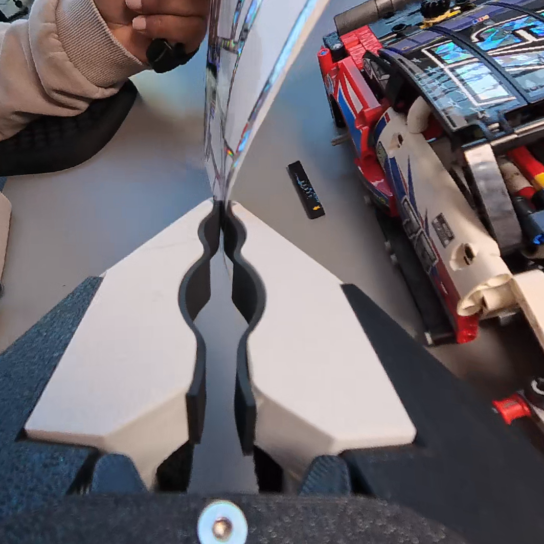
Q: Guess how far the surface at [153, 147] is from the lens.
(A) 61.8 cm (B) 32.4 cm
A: B
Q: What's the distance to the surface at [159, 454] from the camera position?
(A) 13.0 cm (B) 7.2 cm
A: B
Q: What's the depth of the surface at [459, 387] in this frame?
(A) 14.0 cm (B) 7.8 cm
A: B
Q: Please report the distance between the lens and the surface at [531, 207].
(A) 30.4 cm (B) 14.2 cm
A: B
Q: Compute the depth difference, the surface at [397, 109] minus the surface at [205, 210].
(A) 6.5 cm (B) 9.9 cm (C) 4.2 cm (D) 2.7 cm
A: A
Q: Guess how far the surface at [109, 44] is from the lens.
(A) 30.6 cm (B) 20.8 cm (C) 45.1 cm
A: A
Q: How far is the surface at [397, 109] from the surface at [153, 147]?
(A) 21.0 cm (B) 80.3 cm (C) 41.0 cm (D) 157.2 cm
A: A
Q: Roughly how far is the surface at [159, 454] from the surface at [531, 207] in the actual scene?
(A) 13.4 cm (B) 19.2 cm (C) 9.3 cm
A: A
